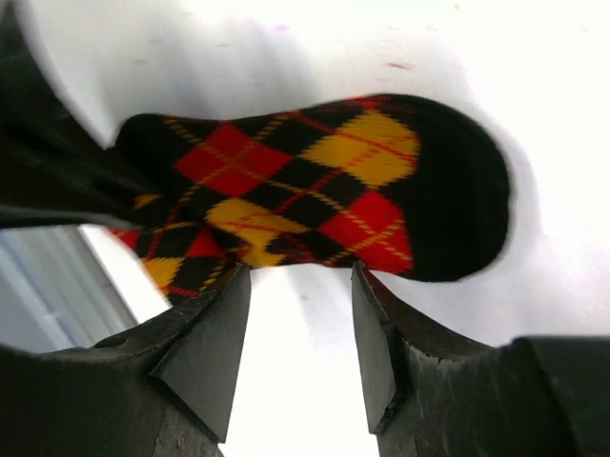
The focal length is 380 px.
> Does the argyle sock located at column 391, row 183 sit on the left-hand side of the gripper in this picture? True or false?
false
> Still short of the argyle sock after the jaws advance 7 cm straight ahead? True or false?
false
